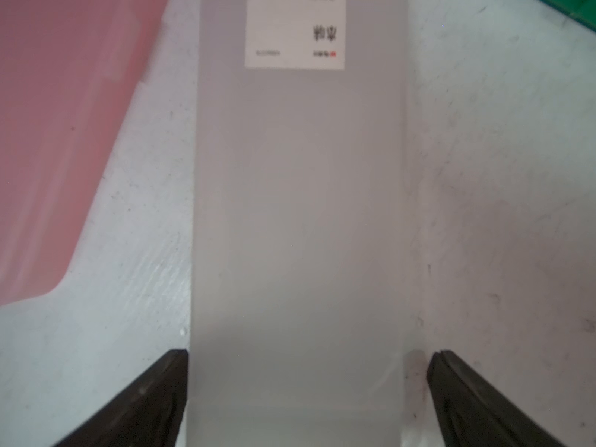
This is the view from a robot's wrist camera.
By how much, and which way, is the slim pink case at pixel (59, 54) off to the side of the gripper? left: 4.1 in
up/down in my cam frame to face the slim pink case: up
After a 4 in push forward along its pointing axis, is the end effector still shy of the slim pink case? no
